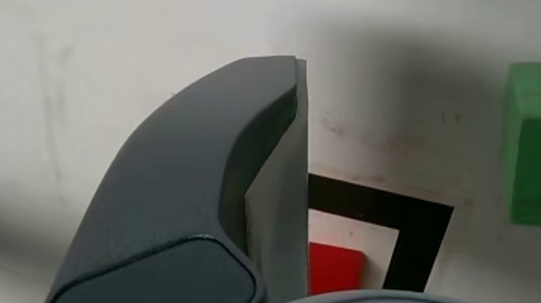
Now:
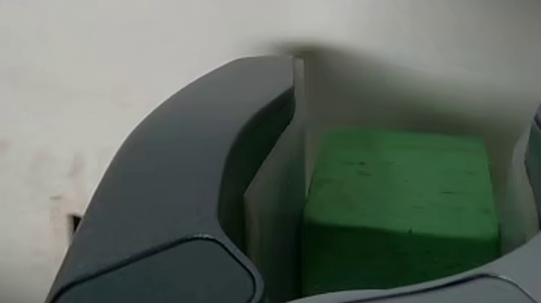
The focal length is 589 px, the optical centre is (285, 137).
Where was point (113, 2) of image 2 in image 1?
out of view
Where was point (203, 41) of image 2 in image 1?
out of view
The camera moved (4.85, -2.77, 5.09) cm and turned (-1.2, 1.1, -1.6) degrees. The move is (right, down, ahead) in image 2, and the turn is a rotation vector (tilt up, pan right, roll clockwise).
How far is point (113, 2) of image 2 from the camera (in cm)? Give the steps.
Same point in image 1: out of view, so can't triangulate
Depth by eye ≈ 14.9 cm
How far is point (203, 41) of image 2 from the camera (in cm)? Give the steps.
Same point in image 1: out of view, so can't triangulate
Depth by eye ≈ 15.0 cm
